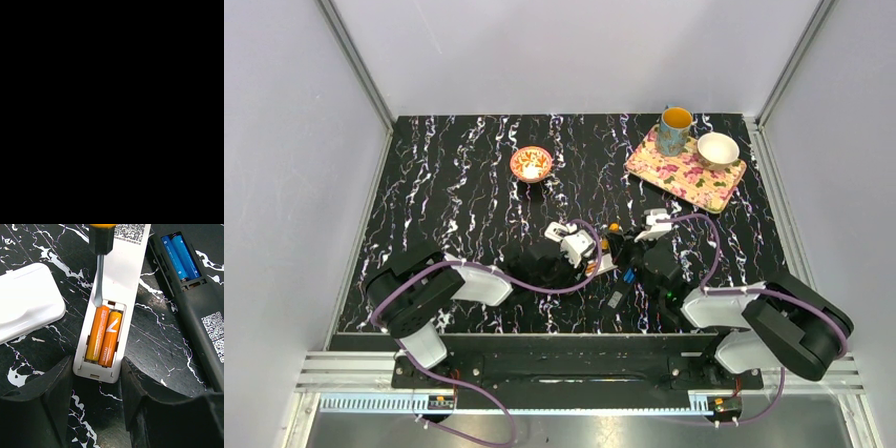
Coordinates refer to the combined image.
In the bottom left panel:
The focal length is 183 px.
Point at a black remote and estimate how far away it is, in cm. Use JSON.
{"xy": [210, 317], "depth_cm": 15.4}
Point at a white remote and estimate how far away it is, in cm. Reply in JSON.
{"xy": [126, 275], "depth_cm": 14.3}
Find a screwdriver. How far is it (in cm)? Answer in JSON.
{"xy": [99, 275], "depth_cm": 12.5}
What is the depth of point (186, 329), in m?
0.166
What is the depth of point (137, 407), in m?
0.090
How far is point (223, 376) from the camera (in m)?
0.148
